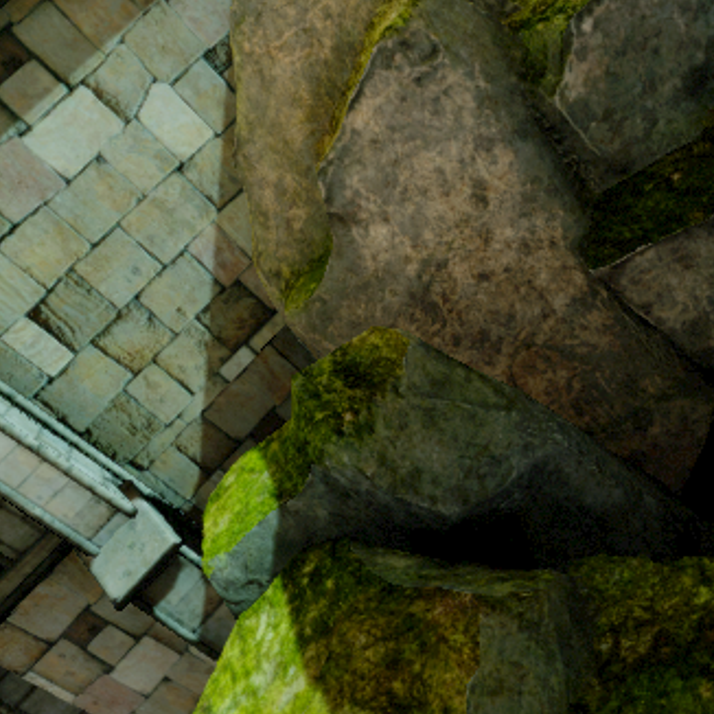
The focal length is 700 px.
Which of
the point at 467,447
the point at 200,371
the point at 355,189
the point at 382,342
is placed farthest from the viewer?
the point at 200,371

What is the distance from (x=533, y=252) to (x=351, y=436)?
2142 mm

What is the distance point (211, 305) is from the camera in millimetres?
8081

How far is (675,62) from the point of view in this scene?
467 cm

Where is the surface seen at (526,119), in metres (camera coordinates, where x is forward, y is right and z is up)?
(5.10, 1.29, 1.78)

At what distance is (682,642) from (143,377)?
6.38m

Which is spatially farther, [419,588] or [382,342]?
[382,342]

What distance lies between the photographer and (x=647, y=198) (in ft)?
16.0

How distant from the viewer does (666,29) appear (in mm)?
4593

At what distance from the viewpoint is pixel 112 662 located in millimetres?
8519

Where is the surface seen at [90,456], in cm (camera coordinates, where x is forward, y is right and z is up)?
(778, -272, -104)

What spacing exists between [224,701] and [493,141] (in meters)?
4.03

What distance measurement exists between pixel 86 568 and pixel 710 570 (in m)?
6.97

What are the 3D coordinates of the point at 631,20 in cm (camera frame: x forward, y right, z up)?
(460, 191, 232)

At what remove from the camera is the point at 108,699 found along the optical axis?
8.59 meters

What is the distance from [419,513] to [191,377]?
4.50 m

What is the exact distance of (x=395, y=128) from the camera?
16.8 ft

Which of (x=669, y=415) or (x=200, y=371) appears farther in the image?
(x=200, y=371)

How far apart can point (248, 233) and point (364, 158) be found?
10.0 ft

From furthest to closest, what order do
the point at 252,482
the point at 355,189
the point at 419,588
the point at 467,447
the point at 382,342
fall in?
the point at 355,189 > the point at 252,482 > the point at 382,342 > the point at 467,447 > the point at 419,588

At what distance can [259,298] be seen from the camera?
8217mm

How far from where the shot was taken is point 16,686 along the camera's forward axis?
28.7 ft

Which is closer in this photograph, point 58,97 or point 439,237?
point 439,237
